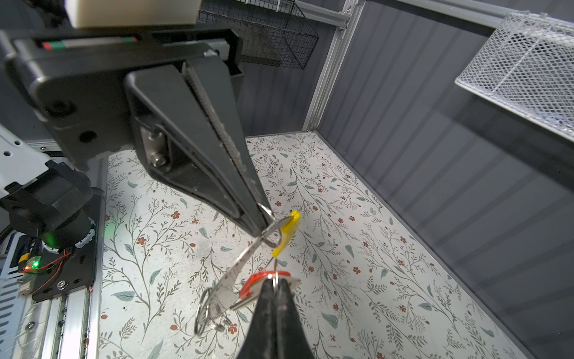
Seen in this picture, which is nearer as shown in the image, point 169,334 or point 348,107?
point 169,334

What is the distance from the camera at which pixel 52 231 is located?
12.40 inches

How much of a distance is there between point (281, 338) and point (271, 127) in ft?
2.676

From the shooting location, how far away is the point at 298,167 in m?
0.672

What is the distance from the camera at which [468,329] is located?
0.424 m

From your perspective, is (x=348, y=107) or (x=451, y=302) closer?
(x=451, y=302)

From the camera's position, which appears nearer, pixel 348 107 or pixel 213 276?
pixel 213 276

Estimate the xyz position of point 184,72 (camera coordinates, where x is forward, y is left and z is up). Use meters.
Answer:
(0.096, 0.044, 0.046)

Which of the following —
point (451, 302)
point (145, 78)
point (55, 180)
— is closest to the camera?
point (145, 78)

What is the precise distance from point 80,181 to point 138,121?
0.340 m

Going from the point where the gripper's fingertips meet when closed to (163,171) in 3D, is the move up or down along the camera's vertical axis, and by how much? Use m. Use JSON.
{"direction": "up", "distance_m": 0.053}

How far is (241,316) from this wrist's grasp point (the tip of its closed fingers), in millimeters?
316

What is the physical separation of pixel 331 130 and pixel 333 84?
0.169 meters

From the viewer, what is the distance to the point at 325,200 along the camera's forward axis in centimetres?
59.4

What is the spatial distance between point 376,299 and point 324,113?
0.670 metres

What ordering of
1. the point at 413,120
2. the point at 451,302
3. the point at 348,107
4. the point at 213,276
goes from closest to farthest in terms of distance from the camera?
the point at 213,276
the point at 451,302
the point at 413,120
the point at 348,107

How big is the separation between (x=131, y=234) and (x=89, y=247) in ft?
0.207

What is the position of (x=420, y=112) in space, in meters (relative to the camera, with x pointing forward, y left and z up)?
(0.551, -0.395, 0.161)

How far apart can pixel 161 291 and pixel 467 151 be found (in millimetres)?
708

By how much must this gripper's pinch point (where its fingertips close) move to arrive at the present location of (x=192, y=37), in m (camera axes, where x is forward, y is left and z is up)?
(0.019, 0.046, 0.123)

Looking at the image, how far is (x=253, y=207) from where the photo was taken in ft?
0.312

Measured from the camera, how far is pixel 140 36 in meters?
0.094

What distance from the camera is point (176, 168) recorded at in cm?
11.9

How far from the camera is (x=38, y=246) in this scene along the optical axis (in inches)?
13.61

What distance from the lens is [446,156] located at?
1.694ft

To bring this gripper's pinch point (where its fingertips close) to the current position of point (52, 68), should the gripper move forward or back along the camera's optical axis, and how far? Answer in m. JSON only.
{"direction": "back", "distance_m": 0.025}

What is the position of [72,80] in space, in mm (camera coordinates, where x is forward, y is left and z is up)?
(72, 73, 32)
